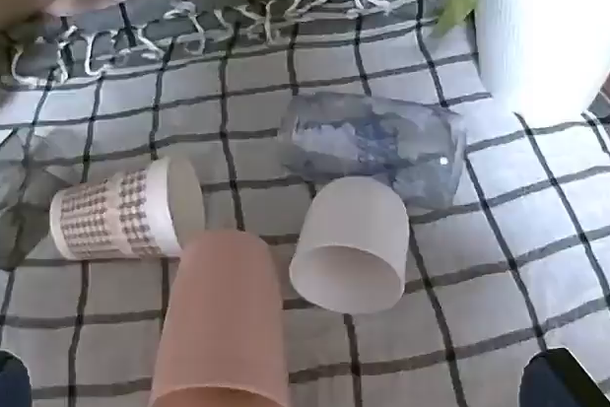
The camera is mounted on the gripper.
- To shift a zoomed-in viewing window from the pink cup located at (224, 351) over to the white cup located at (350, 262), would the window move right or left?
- right
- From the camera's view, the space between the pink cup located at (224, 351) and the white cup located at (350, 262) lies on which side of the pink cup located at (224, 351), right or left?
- right
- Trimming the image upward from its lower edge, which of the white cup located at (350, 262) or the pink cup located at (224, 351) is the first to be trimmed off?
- the pink cup
